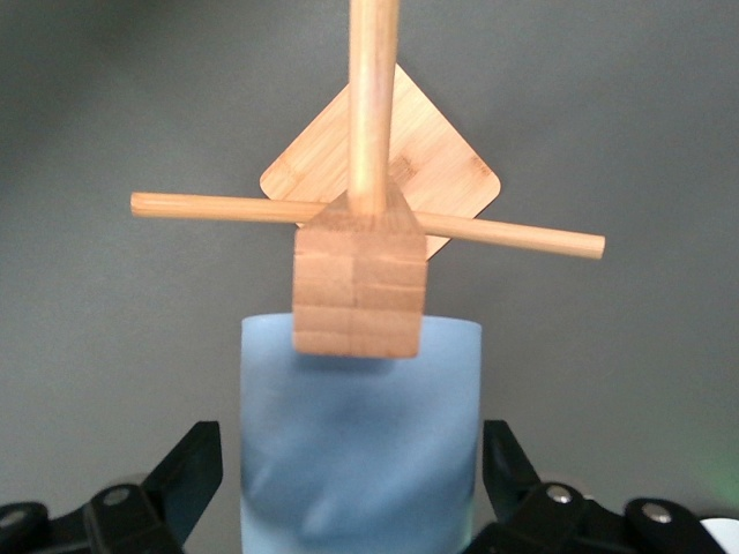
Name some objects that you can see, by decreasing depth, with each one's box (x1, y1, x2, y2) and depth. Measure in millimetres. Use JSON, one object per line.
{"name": "square bamboo board", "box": [260, 66, 500, 259], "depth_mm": 411}
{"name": "wooden dowel", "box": [130, 193, 605, 260], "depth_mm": 169}
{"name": "blue cloth", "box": [241, 314, 482, 554], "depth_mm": 124}
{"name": "wooden dowel", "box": [348, 0, 400, 215], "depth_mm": 88}
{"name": "wooden spatula", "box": [293, 0, 427, 358], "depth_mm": 83}

